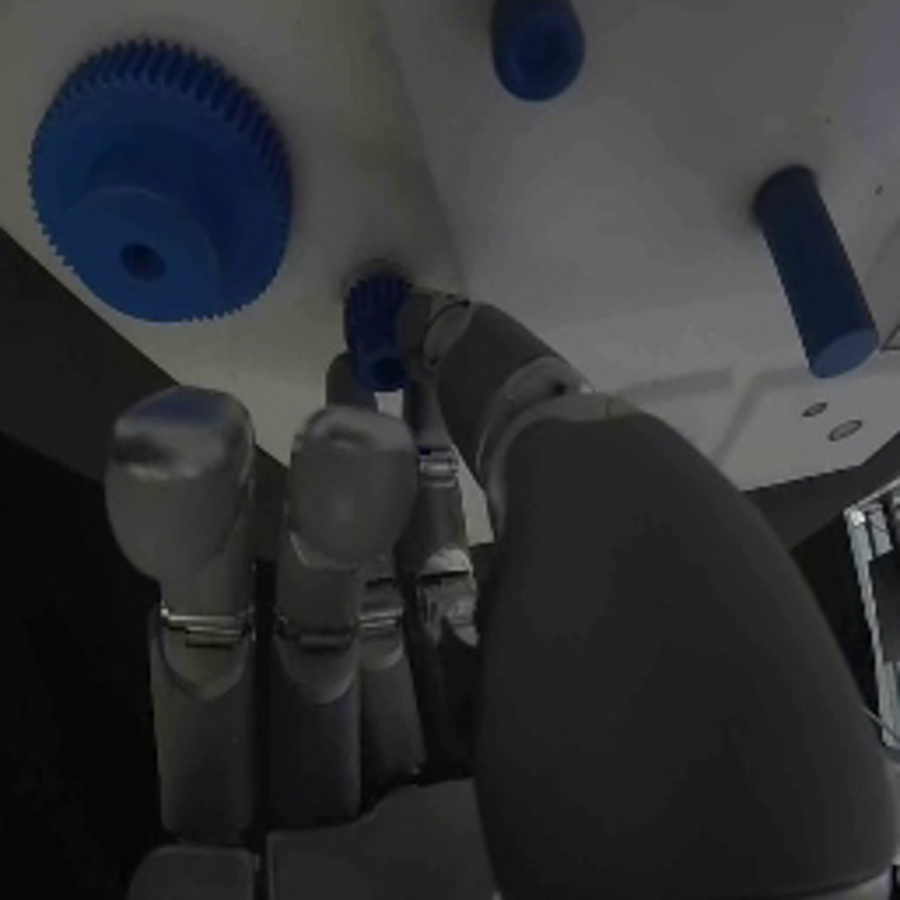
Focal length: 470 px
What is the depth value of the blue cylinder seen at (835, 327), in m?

About 0.078 metres.

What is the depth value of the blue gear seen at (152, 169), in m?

About 0.064 metres.

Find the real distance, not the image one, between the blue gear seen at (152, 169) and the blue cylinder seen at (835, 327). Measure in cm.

About 13.4 centimetres.

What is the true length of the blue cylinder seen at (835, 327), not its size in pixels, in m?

About 0.040 metres.

